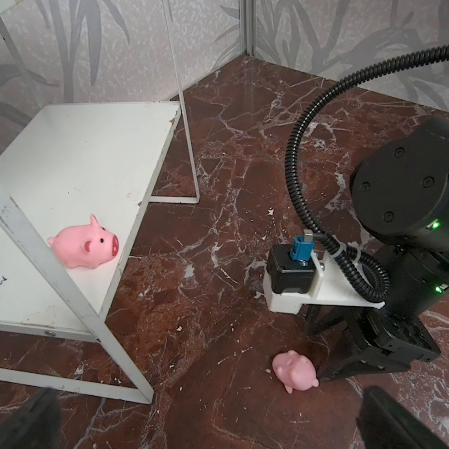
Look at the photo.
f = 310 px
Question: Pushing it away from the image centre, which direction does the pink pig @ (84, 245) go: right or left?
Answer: Left

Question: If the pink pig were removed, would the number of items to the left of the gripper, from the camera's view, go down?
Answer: Yes

